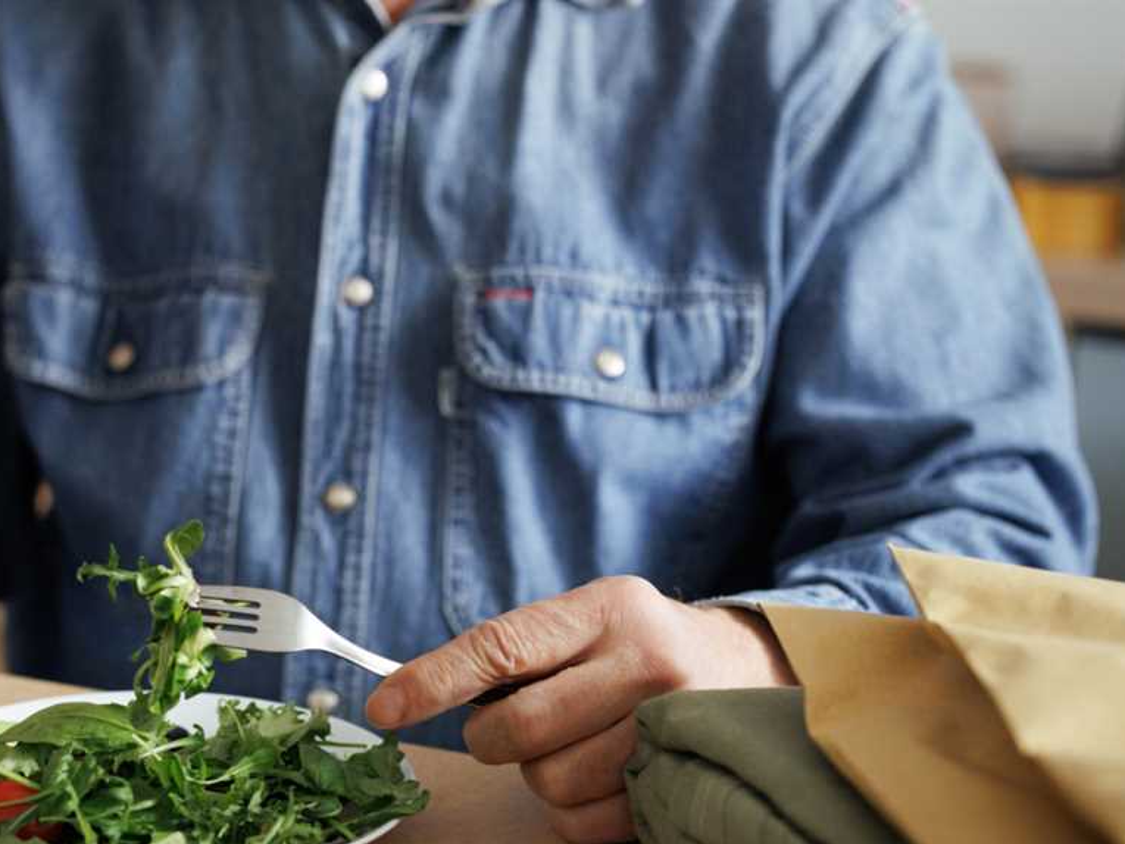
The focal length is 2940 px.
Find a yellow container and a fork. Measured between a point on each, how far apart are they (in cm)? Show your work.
Yellow container: pixel (1074, 213), depth ≈ 253.2 cm
Fork: pixel (294, 630), depth ≈ 116.8 cm
Difference across the image ≈ 70.2 cm
Depth difference = 253.2 - 116.8 = 136.4 cm
Distance = √(difference across the image² + depth difference²) = √(70.2² + 136.4²) = 153.4 cm
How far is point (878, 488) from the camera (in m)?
1.451
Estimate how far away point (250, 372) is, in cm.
155.5
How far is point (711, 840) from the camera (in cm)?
105.0
